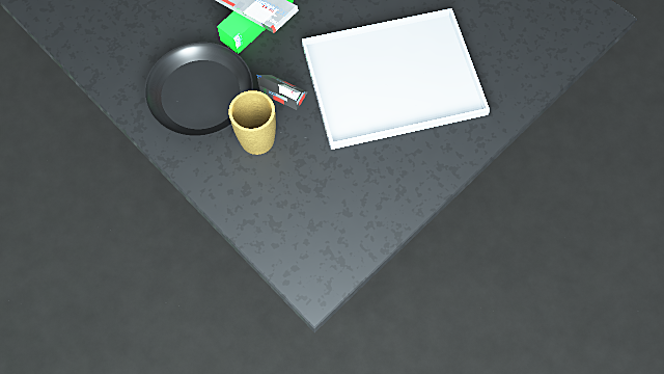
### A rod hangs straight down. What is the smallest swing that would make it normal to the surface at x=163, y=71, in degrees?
38

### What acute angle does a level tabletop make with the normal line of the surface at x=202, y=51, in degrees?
50

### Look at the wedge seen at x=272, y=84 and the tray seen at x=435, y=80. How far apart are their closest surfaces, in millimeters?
10

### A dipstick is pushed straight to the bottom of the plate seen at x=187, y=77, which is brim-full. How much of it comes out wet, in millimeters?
17

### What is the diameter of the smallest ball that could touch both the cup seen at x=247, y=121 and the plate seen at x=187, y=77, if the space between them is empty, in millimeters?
6

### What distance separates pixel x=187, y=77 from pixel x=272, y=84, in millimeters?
141

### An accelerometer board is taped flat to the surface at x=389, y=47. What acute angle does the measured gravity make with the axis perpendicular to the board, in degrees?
0

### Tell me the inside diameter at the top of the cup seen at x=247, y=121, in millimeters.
54

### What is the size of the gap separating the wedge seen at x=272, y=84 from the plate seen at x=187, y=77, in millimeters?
8

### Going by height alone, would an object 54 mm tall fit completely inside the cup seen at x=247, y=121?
Yes

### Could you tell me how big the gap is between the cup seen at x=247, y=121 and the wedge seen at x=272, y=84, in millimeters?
39

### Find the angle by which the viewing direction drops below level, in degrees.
68

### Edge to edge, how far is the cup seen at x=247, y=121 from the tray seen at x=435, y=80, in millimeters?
73

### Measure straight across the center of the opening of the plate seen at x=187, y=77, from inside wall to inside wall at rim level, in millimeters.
155

